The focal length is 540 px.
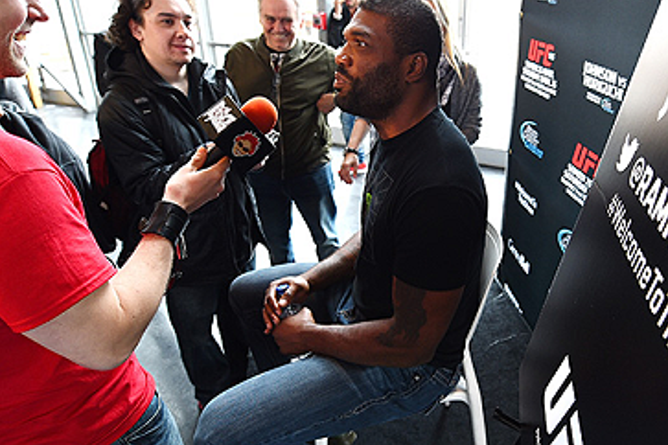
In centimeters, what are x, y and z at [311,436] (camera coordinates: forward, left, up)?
(143, 4, -56)

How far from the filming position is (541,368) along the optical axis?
36.7 inches

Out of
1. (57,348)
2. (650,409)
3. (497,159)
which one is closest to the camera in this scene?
(650,409)

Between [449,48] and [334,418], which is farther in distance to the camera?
[449,48]

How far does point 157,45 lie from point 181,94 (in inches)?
6.7

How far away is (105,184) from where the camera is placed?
6.44 feet

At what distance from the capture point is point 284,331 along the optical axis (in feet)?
5.03

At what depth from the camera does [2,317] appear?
75 cm

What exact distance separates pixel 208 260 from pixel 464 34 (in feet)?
13.9

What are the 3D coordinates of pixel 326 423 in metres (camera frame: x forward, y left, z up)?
(1.42, 0.01, -0.52)

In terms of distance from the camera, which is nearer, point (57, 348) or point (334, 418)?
point (57, 348)

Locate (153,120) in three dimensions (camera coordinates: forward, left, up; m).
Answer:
(1.92, 0.55, 0.33)

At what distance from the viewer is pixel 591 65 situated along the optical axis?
6.59ft

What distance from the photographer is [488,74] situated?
218 inches

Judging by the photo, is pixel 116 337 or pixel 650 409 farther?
pixel 116 337

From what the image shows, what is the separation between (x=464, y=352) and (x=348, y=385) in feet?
1.13

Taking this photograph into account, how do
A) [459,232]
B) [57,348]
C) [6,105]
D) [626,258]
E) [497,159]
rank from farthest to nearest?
[497,159] → [6,105] → [459,232] → [57,348] → [626,258]

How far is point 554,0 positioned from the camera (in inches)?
90.8

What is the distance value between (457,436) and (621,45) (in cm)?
162

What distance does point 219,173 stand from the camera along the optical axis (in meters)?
1.31

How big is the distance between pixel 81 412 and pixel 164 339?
6.41 feet

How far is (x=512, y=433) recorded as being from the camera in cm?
210

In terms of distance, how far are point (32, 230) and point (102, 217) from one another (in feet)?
4.34
